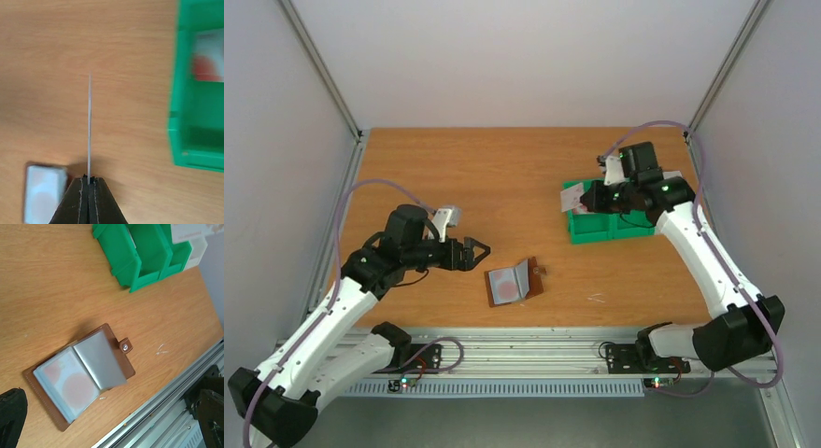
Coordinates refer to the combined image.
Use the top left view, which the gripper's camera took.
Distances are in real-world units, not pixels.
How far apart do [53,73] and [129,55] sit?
139 mm

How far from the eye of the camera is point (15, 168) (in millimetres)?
414

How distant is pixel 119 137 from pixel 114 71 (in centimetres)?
9.9

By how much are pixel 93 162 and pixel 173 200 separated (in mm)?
121

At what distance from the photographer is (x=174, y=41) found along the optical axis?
0.323 meters

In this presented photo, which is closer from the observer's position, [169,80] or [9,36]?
[169,80]

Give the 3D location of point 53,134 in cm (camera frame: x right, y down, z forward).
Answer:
(-9.9, 3.9, 38.7)

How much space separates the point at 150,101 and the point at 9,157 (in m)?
0.280

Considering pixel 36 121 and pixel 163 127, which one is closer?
pixel 163 127

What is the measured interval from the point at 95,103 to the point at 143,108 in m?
0.076

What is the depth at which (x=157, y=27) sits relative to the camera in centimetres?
33.4

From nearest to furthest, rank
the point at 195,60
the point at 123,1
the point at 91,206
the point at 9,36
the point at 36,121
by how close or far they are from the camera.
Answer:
the point at 91,206 < the point at 195,60 < the point at 123,1 < the point at 36,121 < the point at 9,36

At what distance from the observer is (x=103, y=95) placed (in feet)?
1.172

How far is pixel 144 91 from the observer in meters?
0.333

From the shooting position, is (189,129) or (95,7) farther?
(95,7)

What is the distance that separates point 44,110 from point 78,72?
0.091m

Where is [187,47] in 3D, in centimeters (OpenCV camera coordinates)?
(7.9, -6.8, 25.3)

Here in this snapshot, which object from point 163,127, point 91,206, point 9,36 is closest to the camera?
point 91,206

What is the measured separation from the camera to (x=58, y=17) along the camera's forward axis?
406mm

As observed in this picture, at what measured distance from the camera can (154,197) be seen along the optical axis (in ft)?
1.033

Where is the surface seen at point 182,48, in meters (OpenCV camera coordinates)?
(0.070, -0.063, 0.240)

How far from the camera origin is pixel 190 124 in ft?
0.982

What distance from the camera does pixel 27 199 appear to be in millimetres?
380
